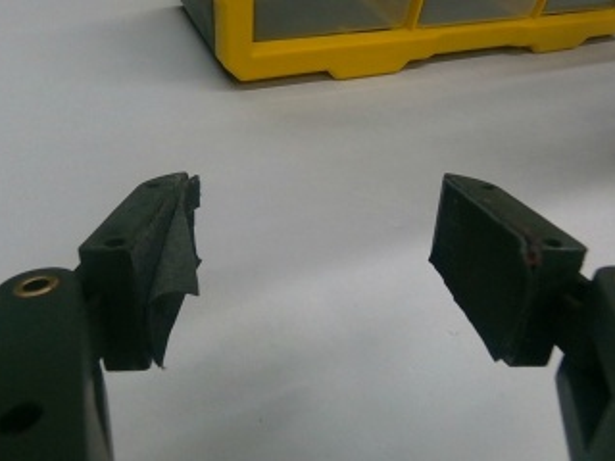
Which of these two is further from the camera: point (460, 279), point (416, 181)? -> point (416, 181)
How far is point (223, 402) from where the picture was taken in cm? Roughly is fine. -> about 13 cm
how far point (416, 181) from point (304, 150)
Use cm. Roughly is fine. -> about 6 cm
